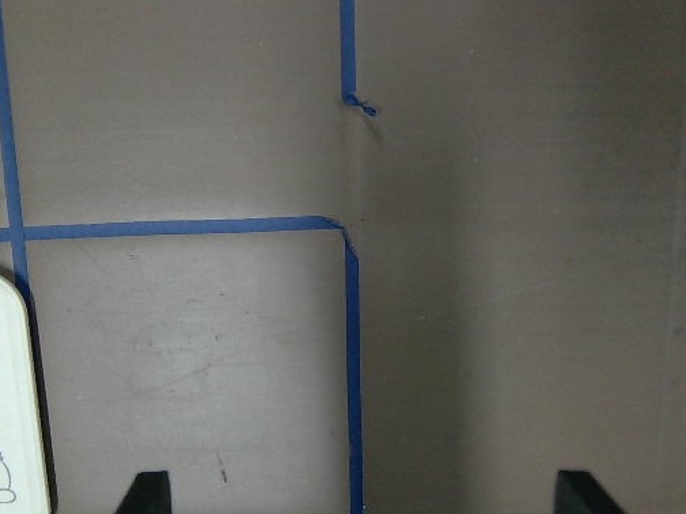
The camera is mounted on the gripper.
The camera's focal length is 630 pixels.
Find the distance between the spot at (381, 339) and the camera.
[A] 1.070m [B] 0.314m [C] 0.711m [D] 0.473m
[D] 0.473m
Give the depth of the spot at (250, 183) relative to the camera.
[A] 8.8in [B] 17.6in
[B] 17.6in
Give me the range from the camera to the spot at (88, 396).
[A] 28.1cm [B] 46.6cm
[B] 46.6cm
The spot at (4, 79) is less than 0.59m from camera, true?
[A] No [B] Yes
[B] Yes
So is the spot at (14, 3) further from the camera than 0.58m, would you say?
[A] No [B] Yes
[A] No
